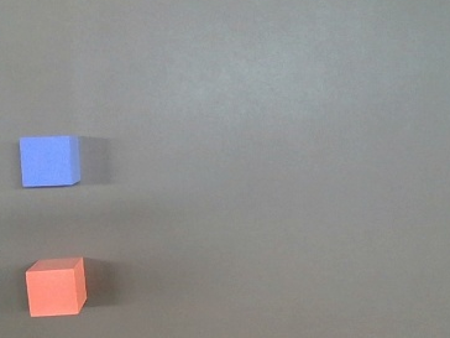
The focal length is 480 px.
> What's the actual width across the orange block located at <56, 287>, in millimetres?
76 mm
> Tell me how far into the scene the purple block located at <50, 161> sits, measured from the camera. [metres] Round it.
0.58 m
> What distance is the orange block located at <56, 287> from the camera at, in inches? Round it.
24 in
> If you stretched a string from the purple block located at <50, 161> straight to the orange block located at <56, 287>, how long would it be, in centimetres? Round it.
16 cm
